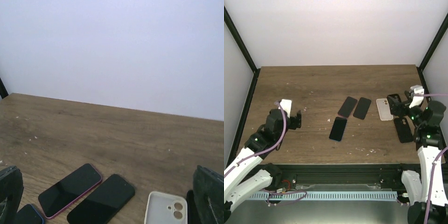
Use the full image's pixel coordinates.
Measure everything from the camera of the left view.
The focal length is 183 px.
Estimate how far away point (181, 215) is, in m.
0.352
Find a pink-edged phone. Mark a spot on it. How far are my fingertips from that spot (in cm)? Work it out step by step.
Where the fingertips would meet: pixel (108, 177), depth ≈ 9.5 cm
Pink-edged phone: pixel (69, 190), depth ≈ 42.3 cm
Ahead = object depth − fingertip depth = 42.3 − 9.5 = 32.8 cm
Right of the fingertips ≈ -8.4 cm
Down from the fingertips ≈ 14.8 cm
Straight-line distance = √(ahead² + right² + down²) = √(32.8² + (-8.4)² + 14.8²) = 37.0 cm
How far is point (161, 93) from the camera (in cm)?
59.3
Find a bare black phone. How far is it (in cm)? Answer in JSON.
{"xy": [101, 199], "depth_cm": 39.3}
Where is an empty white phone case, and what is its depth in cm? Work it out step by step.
Location: (165, 208)
Edge pixels: (146, 207), (187, 207)
Size in the image = 187 − 146 = 41 px
Physical size ≈ 8.0 cm
Depth = focal length × physical size / size in the image = 183 × 8.0 / 41 = 35.7 cm
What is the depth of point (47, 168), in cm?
49.6
